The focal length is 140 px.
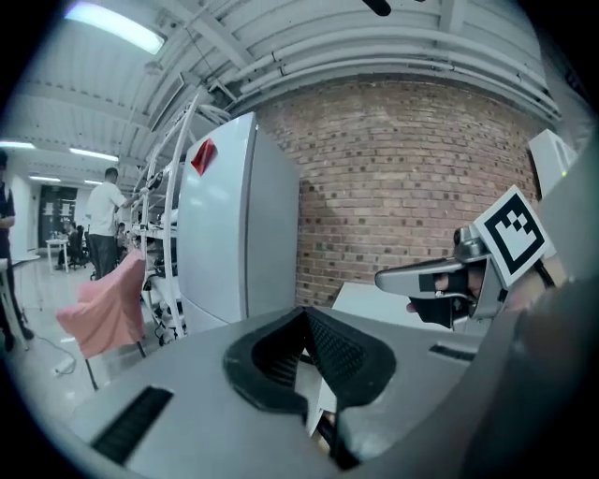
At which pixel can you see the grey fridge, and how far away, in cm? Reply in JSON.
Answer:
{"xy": [233, 214], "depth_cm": 45.3}

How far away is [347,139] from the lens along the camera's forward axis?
33.84 inches

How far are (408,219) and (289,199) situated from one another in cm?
73.4

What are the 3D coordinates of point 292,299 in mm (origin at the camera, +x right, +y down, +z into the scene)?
(-54, 422, 931)

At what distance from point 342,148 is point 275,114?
2.637 feet

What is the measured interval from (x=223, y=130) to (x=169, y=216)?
54.0 centimetres

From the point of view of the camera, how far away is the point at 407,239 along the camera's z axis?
0.741m

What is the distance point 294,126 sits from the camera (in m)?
1.019

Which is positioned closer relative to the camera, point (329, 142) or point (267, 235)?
point (267, 235)

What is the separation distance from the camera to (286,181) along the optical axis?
76.1 cm

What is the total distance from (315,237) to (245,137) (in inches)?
28.22

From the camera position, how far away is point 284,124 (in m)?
1.054

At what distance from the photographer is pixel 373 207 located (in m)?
0.819

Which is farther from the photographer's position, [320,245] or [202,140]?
[320,245]

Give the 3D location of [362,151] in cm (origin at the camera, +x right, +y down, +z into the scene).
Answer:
(42.4, -60.0, 82.6)

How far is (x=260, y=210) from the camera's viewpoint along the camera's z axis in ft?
1.846

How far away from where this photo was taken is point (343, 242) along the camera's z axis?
898mm

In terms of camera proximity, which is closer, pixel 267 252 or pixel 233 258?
pixel 233 258
